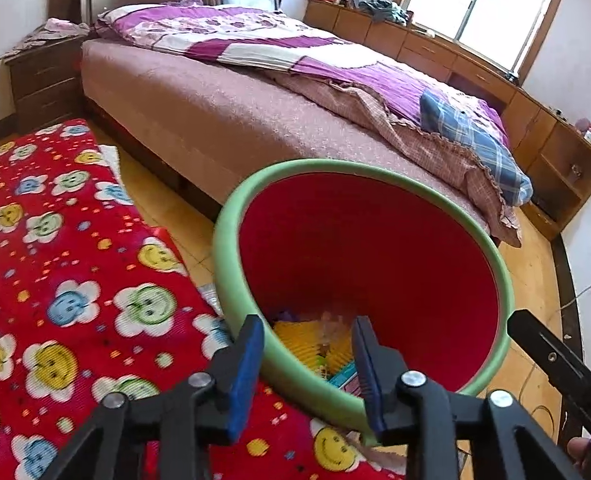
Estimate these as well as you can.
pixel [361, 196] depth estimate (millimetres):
306
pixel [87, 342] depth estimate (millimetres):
131
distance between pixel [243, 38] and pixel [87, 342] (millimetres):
1362
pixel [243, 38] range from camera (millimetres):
1095
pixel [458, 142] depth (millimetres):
541
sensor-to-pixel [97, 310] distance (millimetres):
144
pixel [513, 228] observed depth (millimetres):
496
